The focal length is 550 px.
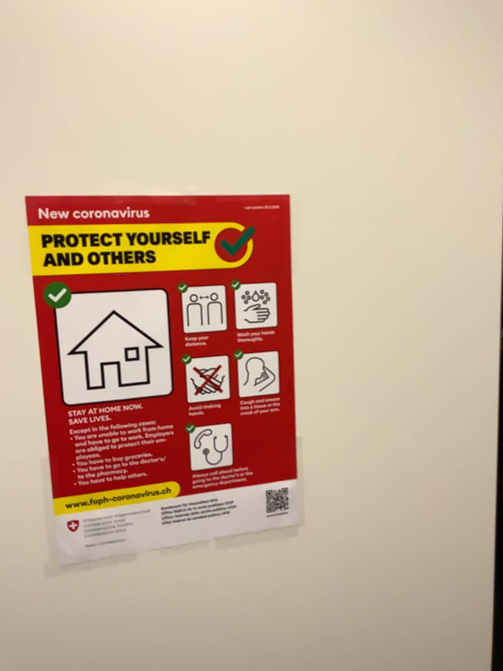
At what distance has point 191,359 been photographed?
2.16 feet

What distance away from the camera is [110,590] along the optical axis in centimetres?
67

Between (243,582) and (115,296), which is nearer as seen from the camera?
(115,296)

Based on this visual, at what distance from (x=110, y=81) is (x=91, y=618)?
0.62 metres

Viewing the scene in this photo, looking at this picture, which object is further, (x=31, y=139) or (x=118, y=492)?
(x=118, y=492)

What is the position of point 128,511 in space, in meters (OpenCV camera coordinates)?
(-0.15, 0.22, 0.66)

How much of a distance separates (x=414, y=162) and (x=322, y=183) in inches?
5.1

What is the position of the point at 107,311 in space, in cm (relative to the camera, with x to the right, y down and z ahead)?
(-16, -2, 63)

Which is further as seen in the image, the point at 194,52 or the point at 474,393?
the point at 474,393

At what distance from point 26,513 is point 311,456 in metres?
0.35

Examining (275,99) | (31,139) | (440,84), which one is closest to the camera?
(31,139)

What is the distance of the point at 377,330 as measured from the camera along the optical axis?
0.72 m

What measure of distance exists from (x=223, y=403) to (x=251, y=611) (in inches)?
11.2

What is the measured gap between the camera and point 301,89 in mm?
650

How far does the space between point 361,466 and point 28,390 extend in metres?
0.43

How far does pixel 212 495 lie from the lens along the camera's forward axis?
0.69m

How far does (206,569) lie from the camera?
0.70 meters

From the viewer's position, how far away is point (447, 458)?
772 mm

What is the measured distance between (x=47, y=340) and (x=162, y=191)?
0.21m

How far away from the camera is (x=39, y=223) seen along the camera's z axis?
0.60 meters

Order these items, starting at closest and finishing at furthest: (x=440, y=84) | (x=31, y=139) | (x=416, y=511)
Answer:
(x=31, y=139)
(x=440, y=84)
(x=416, y=511)

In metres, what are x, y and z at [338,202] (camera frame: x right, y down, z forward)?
(0.11, -0.16, 0.68)

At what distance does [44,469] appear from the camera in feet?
2.06
